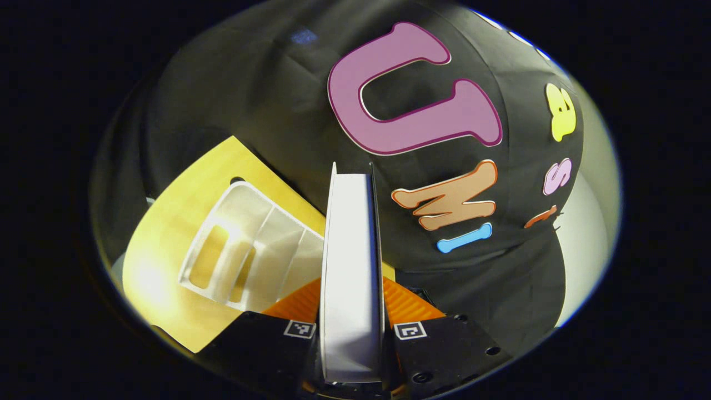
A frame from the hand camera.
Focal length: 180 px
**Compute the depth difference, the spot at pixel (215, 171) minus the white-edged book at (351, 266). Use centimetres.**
27.5 cm.

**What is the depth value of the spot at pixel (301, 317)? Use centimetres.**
7.6 cm.

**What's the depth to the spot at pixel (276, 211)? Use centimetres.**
31.2 cm.

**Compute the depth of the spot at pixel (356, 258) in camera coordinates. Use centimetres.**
10.7 cm.

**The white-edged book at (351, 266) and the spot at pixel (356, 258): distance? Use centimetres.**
0.7 cm.

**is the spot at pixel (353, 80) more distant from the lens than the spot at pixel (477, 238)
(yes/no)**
No.

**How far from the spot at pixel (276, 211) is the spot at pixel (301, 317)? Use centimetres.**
26.9 cm.

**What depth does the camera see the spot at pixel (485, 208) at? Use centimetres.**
48.5 cm.

